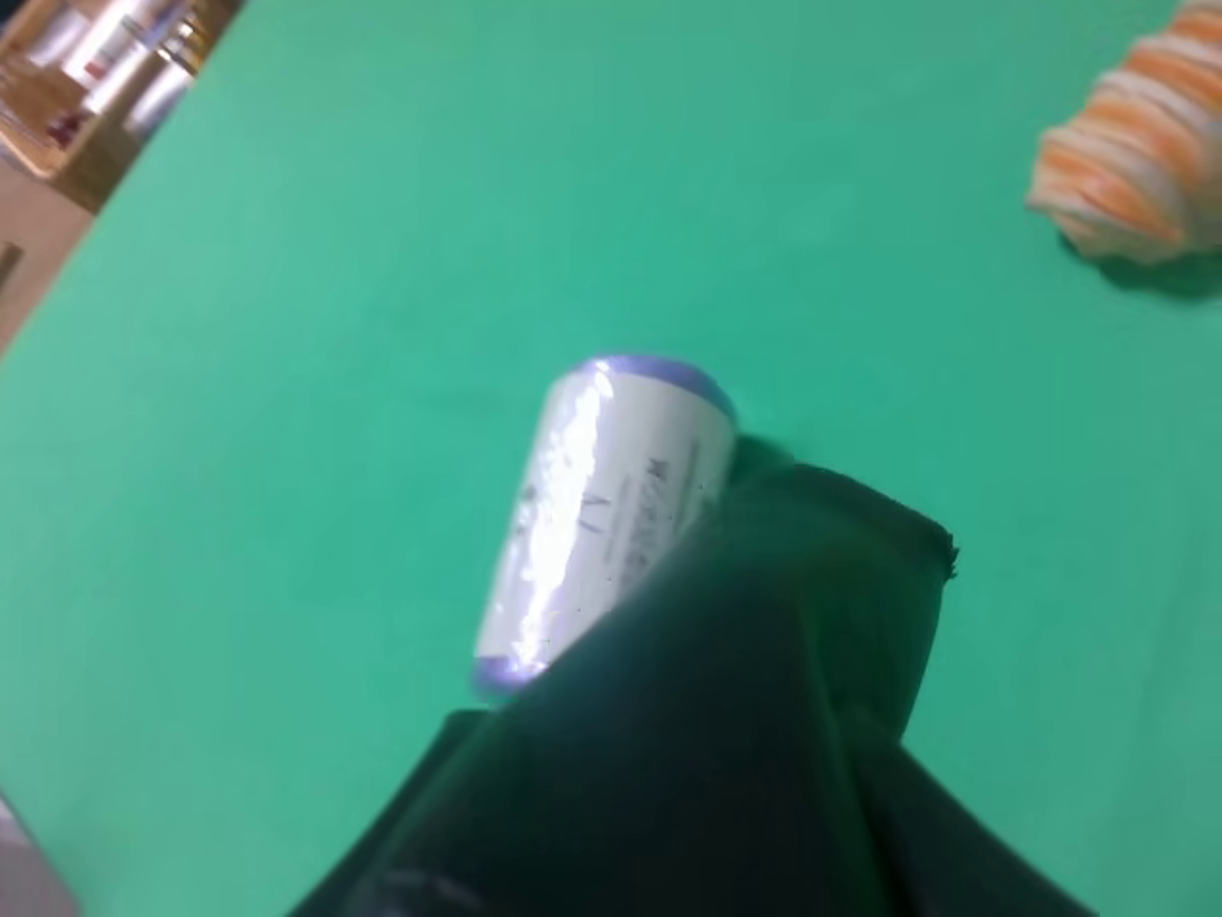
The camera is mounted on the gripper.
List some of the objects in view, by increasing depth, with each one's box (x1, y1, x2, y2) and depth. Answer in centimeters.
- orange white striped pastry: [1027, 0, 1222, 262]; 32.8 cm
- white purple cylindrical container: [474, 355, 737, 697]; 35.2 cm

